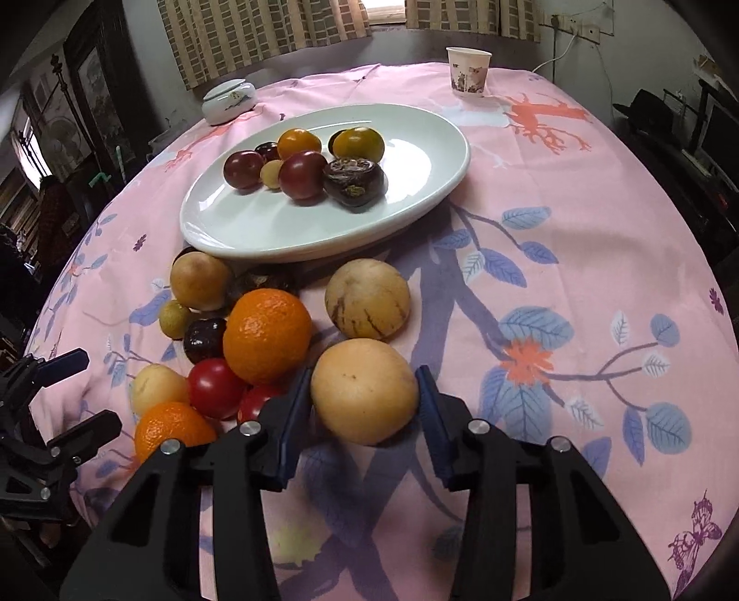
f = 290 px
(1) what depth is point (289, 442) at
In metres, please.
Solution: It's 0.078 m away.
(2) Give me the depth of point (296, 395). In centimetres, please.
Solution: That's 10.0 cm.
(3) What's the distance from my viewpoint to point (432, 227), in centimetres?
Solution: It's roughly 18.4 cm from the lens.
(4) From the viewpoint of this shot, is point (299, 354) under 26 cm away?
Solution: Yes.
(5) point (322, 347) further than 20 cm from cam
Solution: No.
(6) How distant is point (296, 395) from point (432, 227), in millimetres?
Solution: Straight line: 139 mm.
